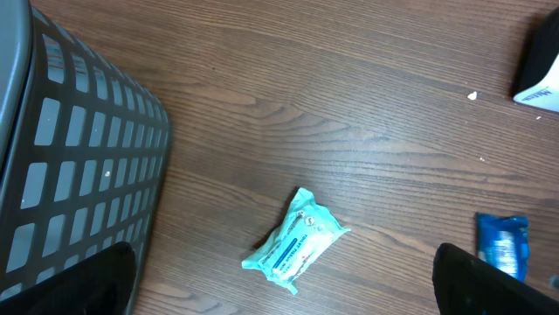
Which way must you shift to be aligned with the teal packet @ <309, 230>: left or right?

right

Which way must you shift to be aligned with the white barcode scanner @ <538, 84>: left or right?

right

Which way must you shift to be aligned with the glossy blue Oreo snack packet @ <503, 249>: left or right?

right

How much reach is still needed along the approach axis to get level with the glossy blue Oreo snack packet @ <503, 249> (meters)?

About 0.196 meters.

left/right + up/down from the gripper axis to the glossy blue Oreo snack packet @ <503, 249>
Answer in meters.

Go 0.279 meters right and 0.185 meters down.

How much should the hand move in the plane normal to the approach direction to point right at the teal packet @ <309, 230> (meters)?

The gripper should go 0.036 meters right and 0.166 meters down.

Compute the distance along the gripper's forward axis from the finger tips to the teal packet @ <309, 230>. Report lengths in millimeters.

Looks like 210 millimeters.

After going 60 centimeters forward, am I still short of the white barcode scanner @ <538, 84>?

nope

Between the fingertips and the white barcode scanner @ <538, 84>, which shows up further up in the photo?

In the photo, the white barcode scanner @ <538, 84> appears further up.

